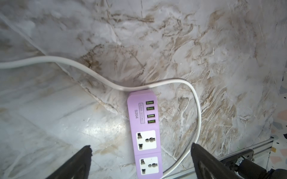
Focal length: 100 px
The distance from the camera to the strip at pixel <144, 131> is 17 centimetres.
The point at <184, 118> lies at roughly 25 centimetres from the camera.
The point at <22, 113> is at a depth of 14 centimetres.
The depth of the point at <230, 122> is 33 centimetres.
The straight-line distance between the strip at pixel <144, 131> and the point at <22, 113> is 18 centimetres.
